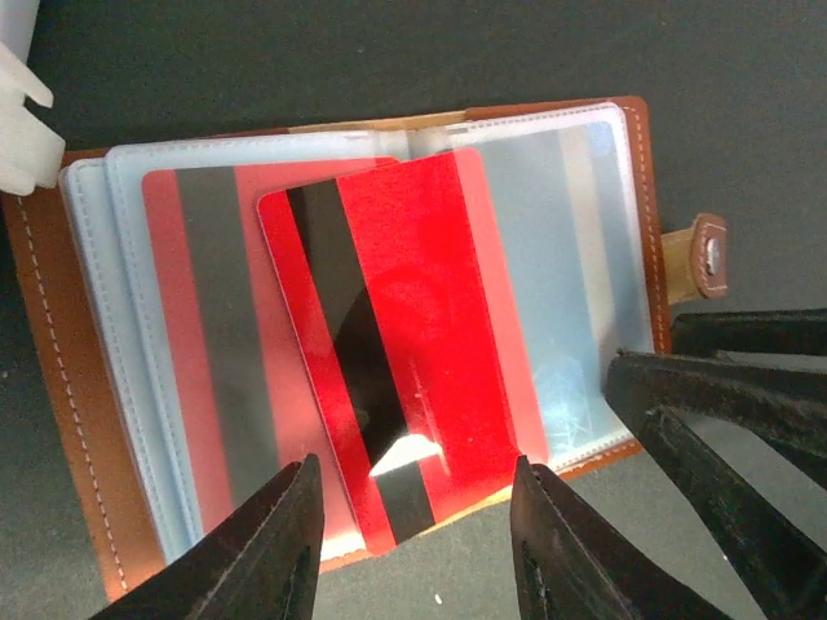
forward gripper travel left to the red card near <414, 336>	3 cm
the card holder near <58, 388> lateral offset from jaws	Left by 7 cm
